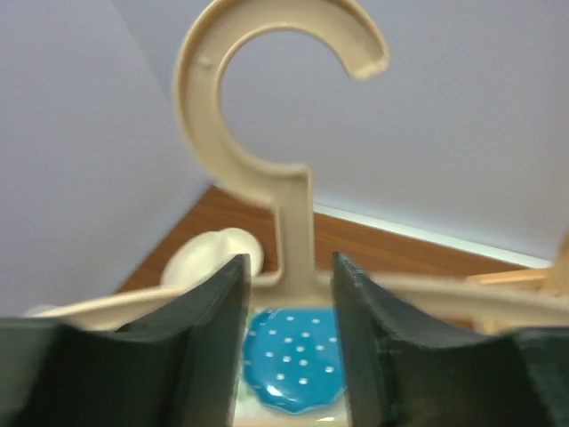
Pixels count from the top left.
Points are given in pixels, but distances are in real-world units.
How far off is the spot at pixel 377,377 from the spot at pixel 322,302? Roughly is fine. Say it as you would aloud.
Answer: nine centimetres
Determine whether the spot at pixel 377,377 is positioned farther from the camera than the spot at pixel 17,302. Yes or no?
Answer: no
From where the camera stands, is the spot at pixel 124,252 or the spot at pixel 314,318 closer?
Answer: the spot at pixel 314,318
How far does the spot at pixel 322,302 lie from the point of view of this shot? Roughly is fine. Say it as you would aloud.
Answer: sixteen centimetres
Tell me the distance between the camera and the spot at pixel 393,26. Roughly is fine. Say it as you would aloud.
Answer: forty-three centimetres
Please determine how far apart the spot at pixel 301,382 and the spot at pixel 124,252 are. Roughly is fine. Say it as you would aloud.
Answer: fifty-three centimetres
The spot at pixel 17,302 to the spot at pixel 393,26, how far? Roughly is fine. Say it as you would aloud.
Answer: seventy-nine centimetres
